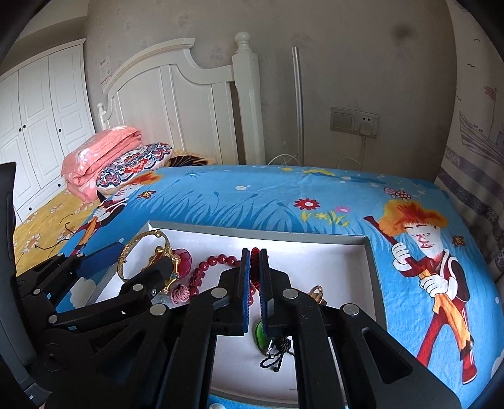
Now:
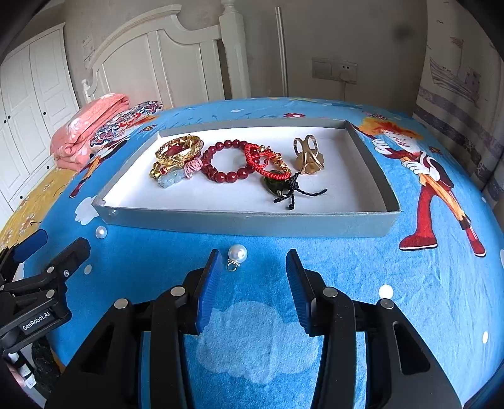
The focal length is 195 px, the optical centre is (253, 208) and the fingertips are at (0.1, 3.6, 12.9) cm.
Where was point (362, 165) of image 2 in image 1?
[370, 302]
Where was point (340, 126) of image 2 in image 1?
[357, 242]
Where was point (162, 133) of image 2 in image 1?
[153, 221]
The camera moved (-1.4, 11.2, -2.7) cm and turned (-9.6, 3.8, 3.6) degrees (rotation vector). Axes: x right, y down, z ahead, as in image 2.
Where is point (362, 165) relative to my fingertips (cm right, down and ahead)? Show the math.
Match in image 1: (370, 302)
Lens distortion: too large to triangulate
Estimated depth ~ 18.7 cm
Right of the camera ~ 12.0 cm
Down from the camera ~ -4.8 cm
Offset = (right, down, depth) - fingertips = (12.0, -4.8, 18.7) - (0.1, 3.6, 12.9) = (11.9, -8.4, 5.8) cm
Between the fingers? no
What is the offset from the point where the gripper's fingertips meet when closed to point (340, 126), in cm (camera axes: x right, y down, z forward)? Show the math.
Match in image 1: (357, 242)
Lens distortion: too large to triangulate
Estimated depth ~ 23.4 cm
Right of the camera ~ 12.1 cm
Down from the camera ~ -11.4 cm
Offset = (right, down, depth) - fingertips = (12.1, -11.4, 23.4) - (0.1, 3.6, 12.9) = (12.0, -15.0, 10.5) cm
Between the fingers? no
